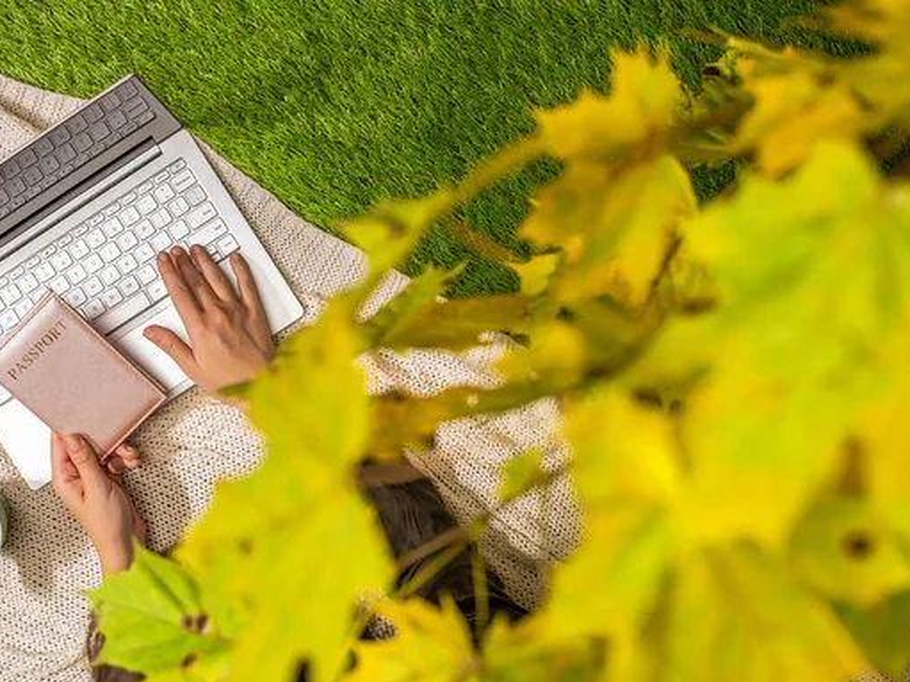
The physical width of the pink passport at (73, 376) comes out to 0.3 ft.
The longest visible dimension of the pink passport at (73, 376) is 0.5 ft.
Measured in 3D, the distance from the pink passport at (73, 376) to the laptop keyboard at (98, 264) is 0.4 ft.
